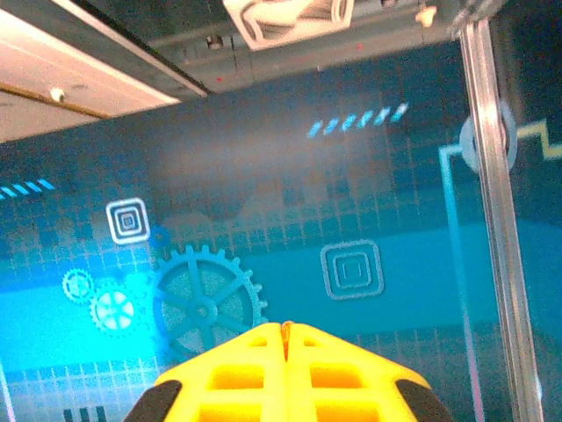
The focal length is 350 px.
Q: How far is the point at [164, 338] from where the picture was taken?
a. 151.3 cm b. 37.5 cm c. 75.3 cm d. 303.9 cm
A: c
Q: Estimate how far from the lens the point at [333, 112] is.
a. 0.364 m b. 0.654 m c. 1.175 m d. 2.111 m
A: b
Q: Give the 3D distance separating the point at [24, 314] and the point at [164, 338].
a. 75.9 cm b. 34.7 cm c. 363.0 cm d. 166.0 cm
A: b
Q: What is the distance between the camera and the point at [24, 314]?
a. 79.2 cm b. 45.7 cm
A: a
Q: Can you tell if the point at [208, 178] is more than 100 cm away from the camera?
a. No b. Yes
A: a
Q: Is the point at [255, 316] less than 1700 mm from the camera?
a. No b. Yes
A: b
